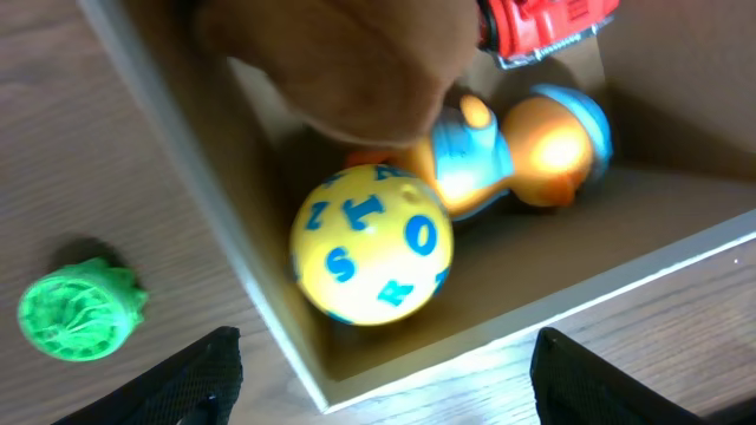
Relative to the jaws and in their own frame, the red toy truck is 6.0 cm right, 7.2 cm up and 10.0 cm forward.
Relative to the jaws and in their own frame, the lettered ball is 0.2 cm left, 0.6 cm up and 4.9 cm forward.
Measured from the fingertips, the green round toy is 18.0 cm away.
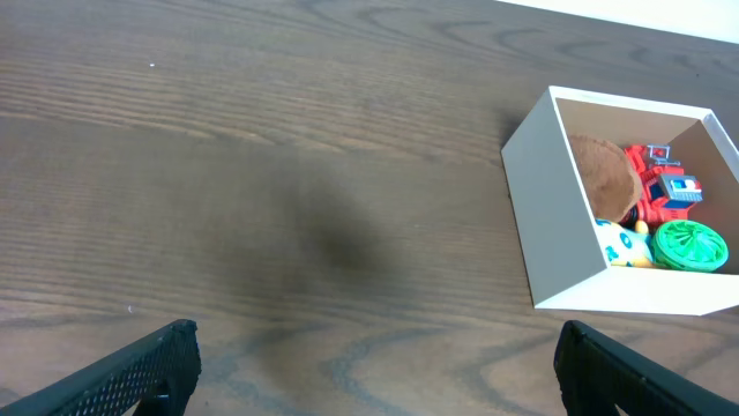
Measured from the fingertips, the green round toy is 36.2 cm away.
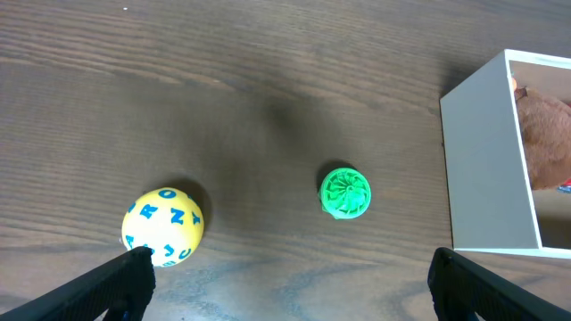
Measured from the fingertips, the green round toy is 20.5 cm away.
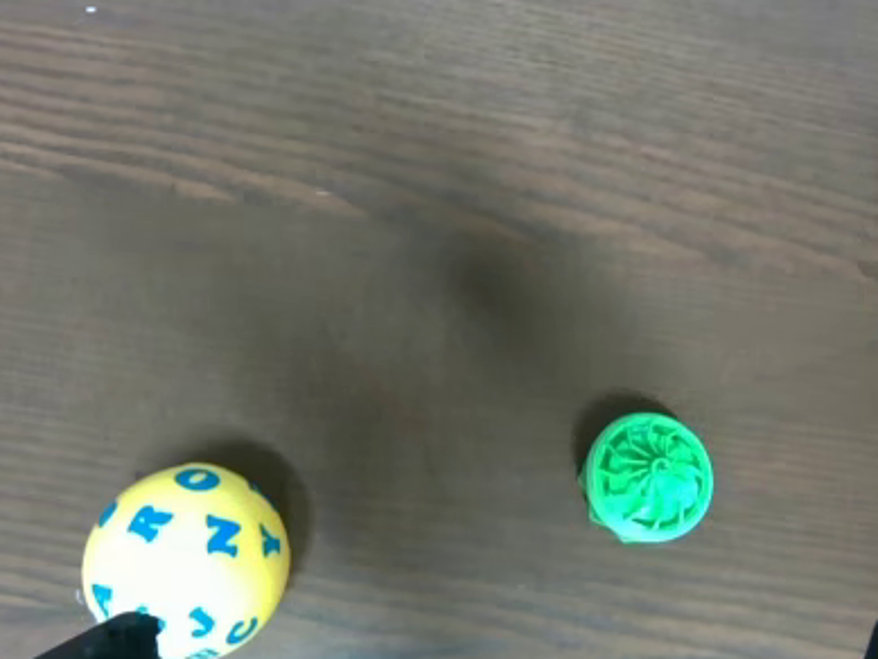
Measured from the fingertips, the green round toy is 20.6 cm away.
